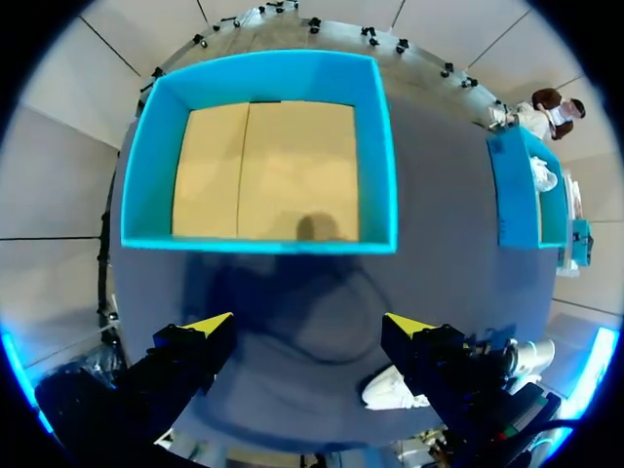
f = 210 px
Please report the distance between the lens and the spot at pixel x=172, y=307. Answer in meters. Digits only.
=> 0.346
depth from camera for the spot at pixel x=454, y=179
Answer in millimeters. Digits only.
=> 365
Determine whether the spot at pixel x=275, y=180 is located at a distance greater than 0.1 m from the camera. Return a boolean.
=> true
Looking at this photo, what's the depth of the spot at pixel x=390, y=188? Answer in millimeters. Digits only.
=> 218
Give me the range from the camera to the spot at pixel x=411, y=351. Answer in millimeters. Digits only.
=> 72
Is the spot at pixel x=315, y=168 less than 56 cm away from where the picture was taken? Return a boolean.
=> true
